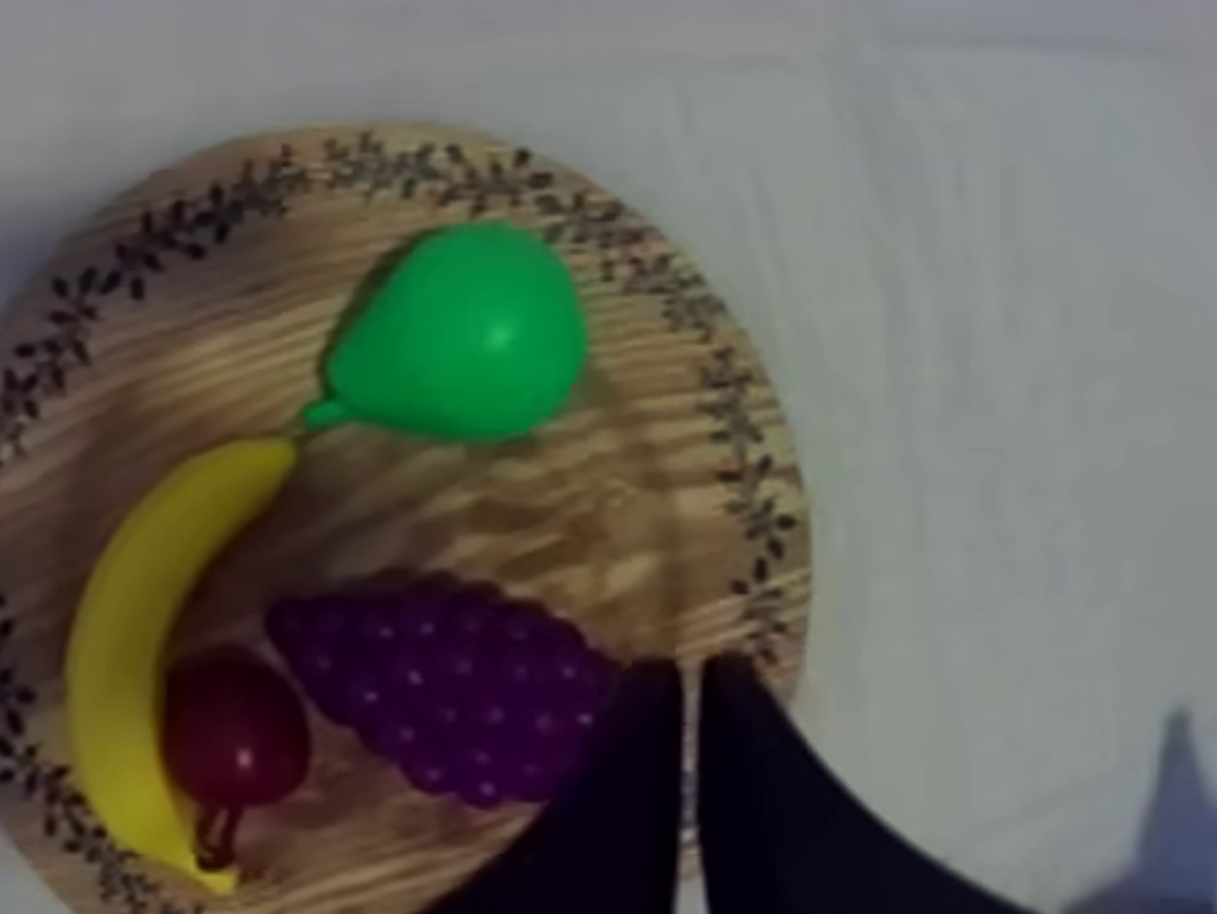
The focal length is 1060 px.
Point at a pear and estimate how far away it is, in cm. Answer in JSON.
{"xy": [460, 337], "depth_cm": 32.7}
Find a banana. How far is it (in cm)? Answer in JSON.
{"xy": [138, 630], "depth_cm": 30.9}
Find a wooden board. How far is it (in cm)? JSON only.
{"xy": [646, 502], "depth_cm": 40.9}
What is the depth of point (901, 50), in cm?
45.0
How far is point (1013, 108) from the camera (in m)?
0.473
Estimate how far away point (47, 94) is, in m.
0.320
